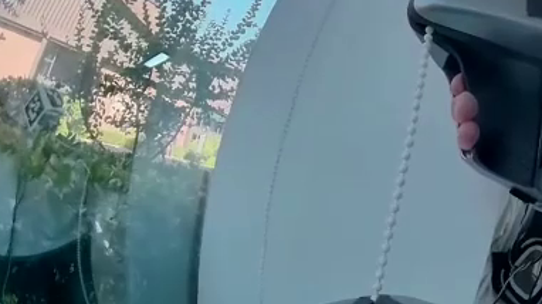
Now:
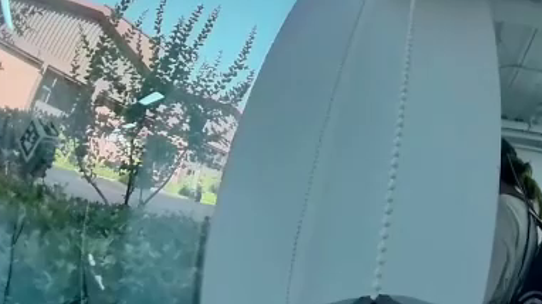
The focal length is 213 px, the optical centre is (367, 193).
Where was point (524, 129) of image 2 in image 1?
hidden
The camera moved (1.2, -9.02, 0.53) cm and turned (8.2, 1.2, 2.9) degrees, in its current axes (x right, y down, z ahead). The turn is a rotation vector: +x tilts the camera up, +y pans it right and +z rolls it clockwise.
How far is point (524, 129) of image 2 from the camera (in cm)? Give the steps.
Same point in image 1: hidden, so can't triangulate
Depth: about 201.1 cm
